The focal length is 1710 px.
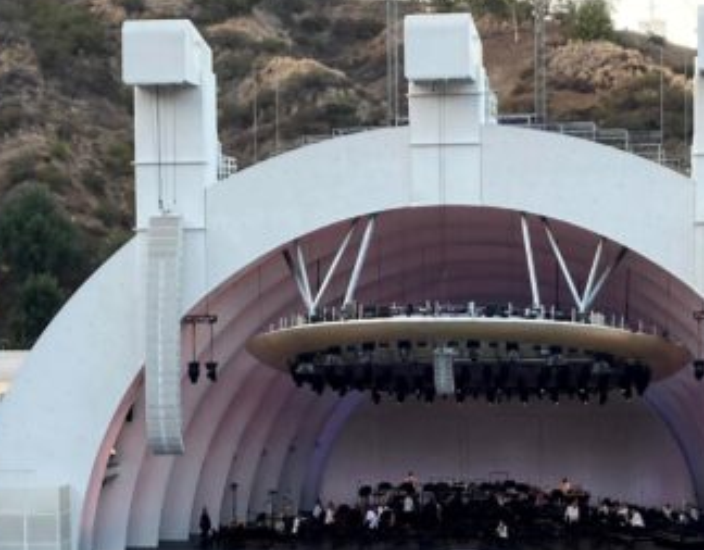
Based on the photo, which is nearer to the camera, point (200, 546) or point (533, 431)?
point (200, 546)

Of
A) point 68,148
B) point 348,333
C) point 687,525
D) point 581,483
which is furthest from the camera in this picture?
point 68,148

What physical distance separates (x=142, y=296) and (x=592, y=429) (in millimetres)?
16731

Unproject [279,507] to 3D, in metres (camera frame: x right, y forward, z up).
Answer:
(-1.88, 44.00, -5.98)

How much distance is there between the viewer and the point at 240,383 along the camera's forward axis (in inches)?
1479

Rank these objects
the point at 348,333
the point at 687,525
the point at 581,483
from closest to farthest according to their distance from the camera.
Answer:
the point at 348,333
the point at 687,525
the point at 581,483

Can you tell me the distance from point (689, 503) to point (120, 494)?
15325 mm

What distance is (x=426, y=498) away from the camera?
4198 centimetres

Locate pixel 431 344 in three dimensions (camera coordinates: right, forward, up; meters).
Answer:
(1.54, 33.14, -1.35)

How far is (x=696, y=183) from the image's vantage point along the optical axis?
102 ft

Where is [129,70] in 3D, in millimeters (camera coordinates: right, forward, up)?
(-4117, 32449, 3774)

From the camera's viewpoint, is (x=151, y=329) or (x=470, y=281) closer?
(x=151, y=329)

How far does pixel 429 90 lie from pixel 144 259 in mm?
6258

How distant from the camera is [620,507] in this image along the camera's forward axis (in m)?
39.5

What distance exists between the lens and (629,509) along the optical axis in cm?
3912

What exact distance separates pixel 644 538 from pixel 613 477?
864 cm

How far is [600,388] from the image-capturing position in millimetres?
34831

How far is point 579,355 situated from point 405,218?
4.43 metres

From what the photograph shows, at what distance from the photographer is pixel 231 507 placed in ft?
134

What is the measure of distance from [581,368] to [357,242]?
5330 mm

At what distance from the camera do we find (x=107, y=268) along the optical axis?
1315 inches

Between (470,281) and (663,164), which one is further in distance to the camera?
(470,281)

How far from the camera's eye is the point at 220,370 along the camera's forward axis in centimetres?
3575
